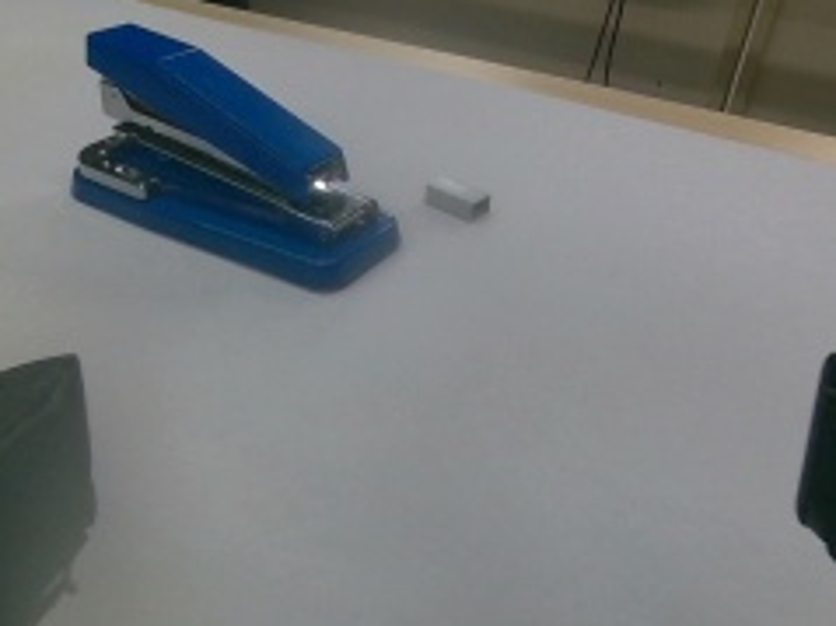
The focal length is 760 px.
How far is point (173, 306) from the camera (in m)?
0.249
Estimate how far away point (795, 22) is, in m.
1.288
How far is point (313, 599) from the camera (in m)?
0.164
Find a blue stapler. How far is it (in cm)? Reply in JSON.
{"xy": [211, 169], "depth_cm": 27.9}
